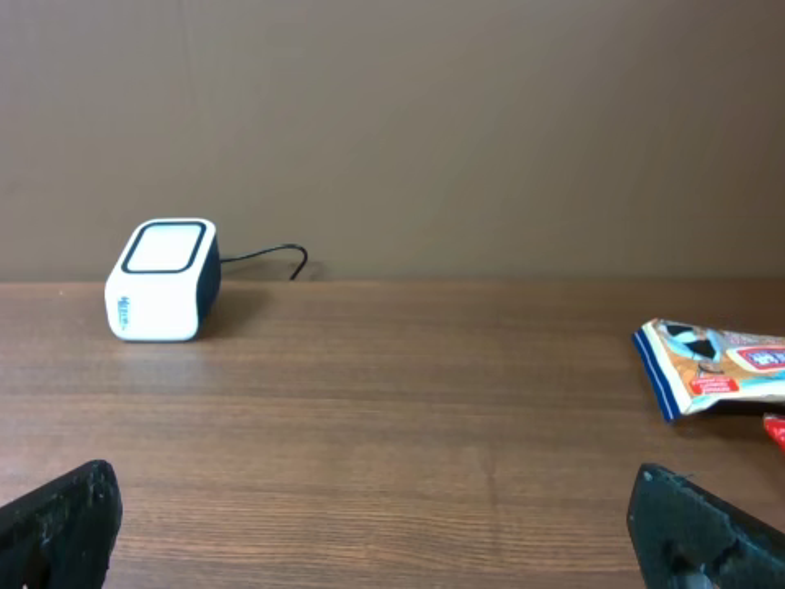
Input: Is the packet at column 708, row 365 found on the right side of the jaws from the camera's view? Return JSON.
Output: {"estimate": true}
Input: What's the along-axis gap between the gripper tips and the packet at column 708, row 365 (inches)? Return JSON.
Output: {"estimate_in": 10.7}
